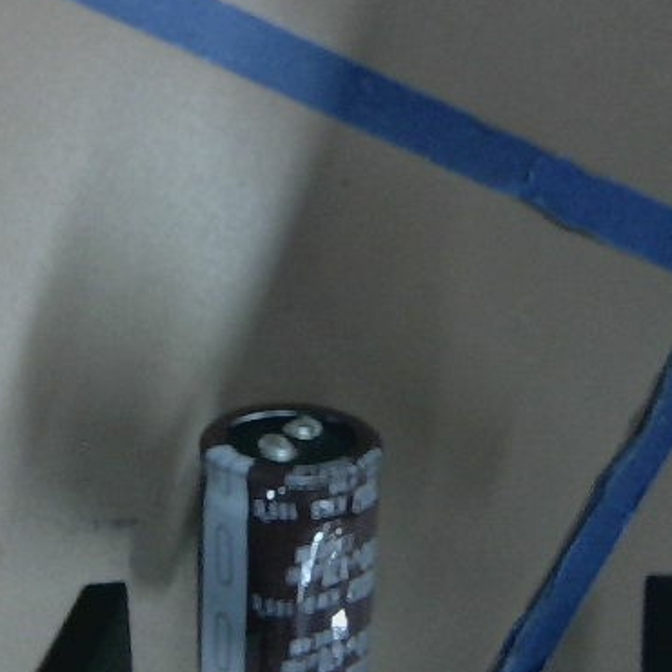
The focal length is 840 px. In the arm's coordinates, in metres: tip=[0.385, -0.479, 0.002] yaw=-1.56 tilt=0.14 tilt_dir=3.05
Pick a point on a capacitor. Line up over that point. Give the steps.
Capacitor: pixel (291, 469)
Going straight down, the gripper lands at: (377, 588)
Error right in the picture ≈ -0.016 m
Error up in the picture ≈ 0.038 m
Picture right, in the arm's axes = (cos(yaw), sin(yaw)) = (cos(-1.56), sin(-1.56)) = (0.011, -1.000)
Picture up, in the arm's axes = (-sin(yaw), cos(yaw)) = (1.000, 0.011)
Move = error right * picture right + error up * picture up = -0.016 * (0.011, -1.000) + 0.038 * (1.000, 0.011) = (0.038, 0.016) m
Target = tip + move = (0.385, -0.479) + (0.038, 0.016) = (0.423, -0.463) m
Length of the move = sqrt(0.038^2 + 0.016^2) = 0.041 m
Lined up before the move (within 0.02 m)? 0.041 >= 0.02, so no
